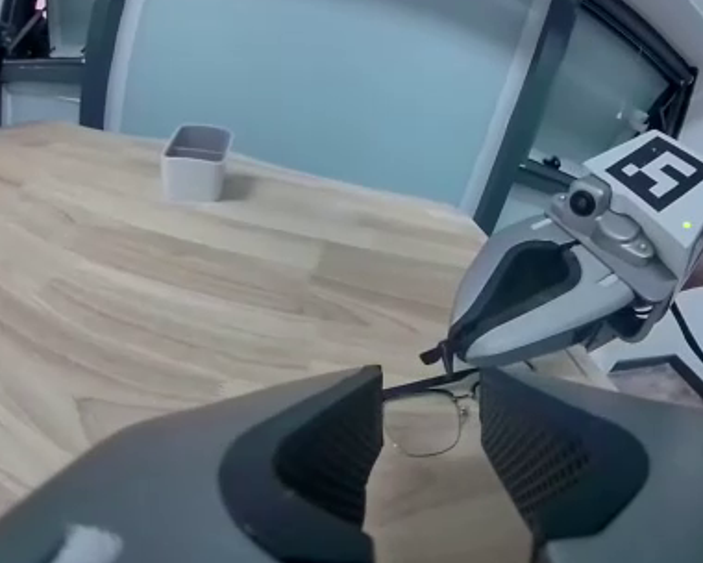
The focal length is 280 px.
What depth would a depth sensor at the camera report for the spot at 431,375? Tell me briefly. 22.0 centimetres or so.
Which one's nearer, the small white container seen at 198,162 or the spot at 343,284? Tell me briefly. The nearer one is the spot at 343,284.
Give me the depth of the spot at 430,393. Tell me briefly. 20.5 centimetres, roughly.
I'm wondering how far the small white container seen at 198,162 is from the spot at 522,278. Tell me briefly. About 42.4 centimetres, straight-line.
Tell me the distance from the camera to the spot at 522,278. Tell me briefly. Somewhere near 16.7 centimetres.
